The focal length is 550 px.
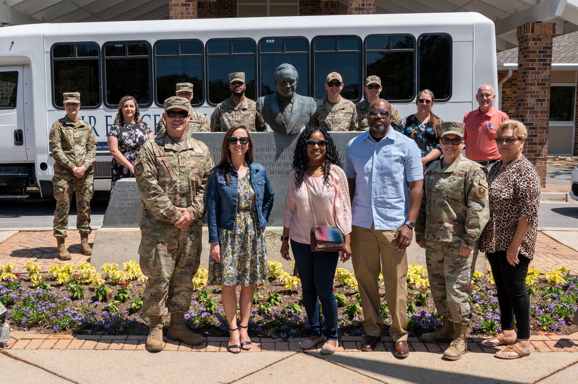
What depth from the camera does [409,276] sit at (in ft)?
18.0

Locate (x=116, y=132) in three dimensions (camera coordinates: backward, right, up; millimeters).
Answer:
(-6113, -1936, 670)

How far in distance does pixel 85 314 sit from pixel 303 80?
19.6ft

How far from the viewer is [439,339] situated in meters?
4.25

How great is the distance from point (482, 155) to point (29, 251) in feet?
18.7

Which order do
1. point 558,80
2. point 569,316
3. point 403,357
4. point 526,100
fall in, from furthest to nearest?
1. point 558,80
2. point 526,100
3. point 569,316
4. point 403,357

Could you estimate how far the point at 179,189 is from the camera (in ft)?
13.3

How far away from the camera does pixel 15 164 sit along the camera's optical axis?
9984 mm

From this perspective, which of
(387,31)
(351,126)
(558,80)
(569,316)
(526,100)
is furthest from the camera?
(558,80)

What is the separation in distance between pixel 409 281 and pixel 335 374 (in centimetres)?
203

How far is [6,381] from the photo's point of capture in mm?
3500

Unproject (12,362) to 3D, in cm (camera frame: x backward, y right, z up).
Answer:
(-378, -191, -118)

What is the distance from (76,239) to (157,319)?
412cm

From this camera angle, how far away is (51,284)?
5.55 metres

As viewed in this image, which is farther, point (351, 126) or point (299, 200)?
point (351, 126)

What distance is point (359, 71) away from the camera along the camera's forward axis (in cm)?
951

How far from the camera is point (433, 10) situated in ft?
46.7

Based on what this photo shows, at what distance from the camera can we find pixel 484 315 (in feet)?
15.3

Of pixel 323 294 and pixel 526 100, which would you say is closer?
pixel 323 294

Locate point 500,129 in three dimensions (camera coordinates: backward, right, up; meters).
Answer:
(-3.91, 1.51, 0.45)

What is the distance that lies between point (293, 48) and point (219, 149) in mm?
4125

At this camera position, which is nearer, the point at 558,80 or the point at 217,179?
the point at 217,179

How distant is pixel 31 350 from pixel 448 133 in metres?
3.40
